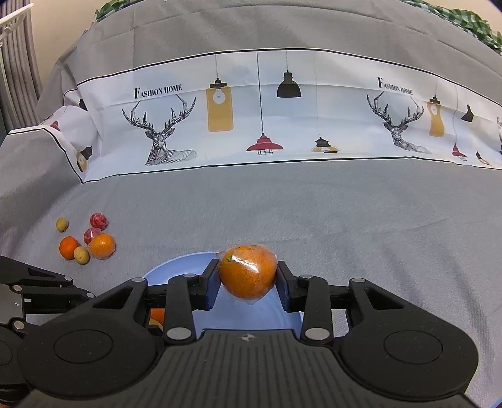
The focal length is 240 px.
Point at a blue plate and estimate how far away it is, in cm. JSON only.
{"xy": [231, 313], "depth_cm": 23.6}
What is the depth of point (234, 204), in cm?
38.0
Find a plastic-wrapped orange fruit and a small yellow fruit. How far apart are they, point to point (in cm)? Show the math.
Plastic-wrapped orange fruit: at (246, 268), depth ≈ 12.1 cm
Small yellow fruit: at (81, 254), depth ≈ 28.3 cm
Difference in the image plane ≈ 25.5 cm
Depth difference = 28.3 - 12.1 = 16.2 cm
Total distance = sqrt(difference in the image plane^2 + depth difference^2) = sqrt(25.5^2 + 16.2^2) = 30.2 cm
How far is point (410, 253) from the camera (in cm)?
27.3
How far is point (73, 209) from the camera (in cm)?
39.1
